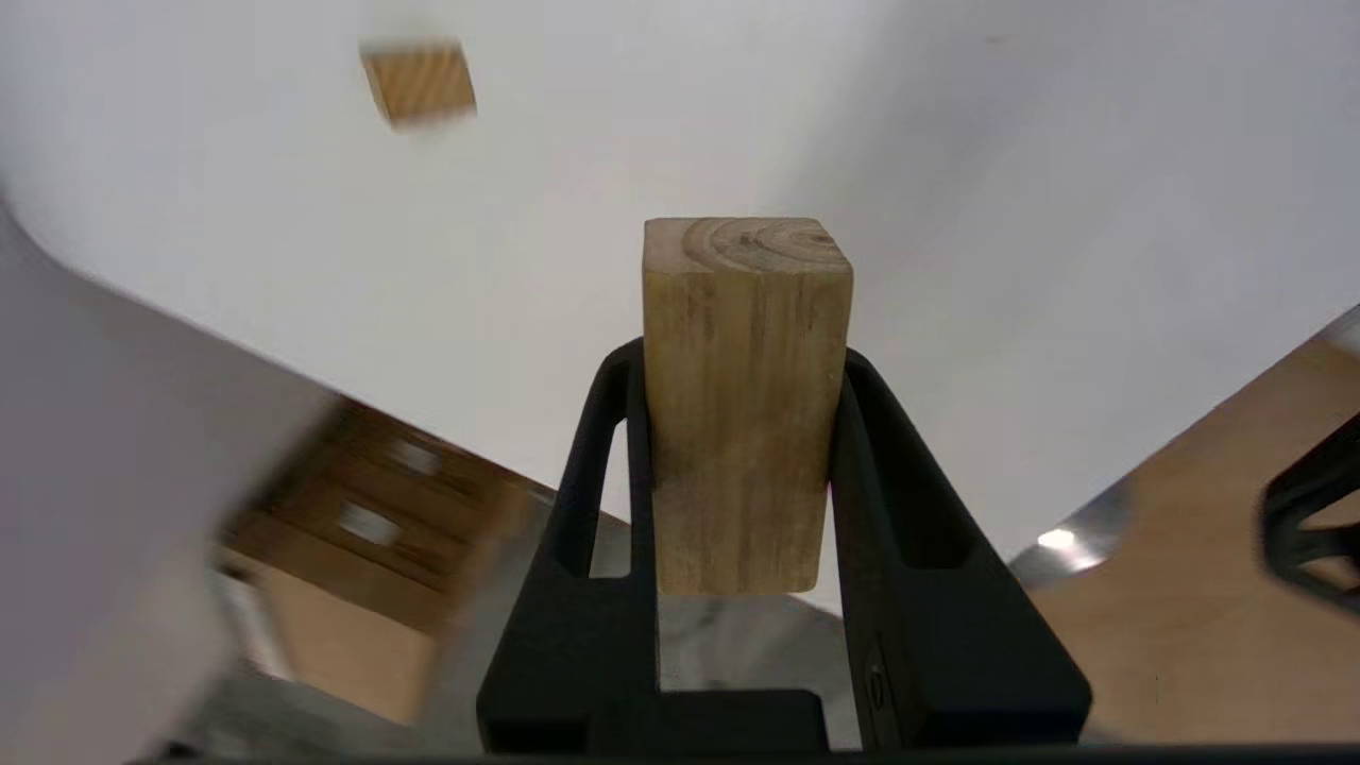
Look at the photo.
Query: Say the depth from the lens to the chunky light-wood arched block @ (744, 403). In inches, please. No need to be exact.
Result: 4in
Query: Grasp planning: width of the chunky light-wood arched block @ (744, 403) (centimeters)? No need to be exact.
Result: 3cm
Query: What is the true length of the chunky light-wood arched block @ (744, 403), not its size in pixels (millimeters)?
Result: 66mm
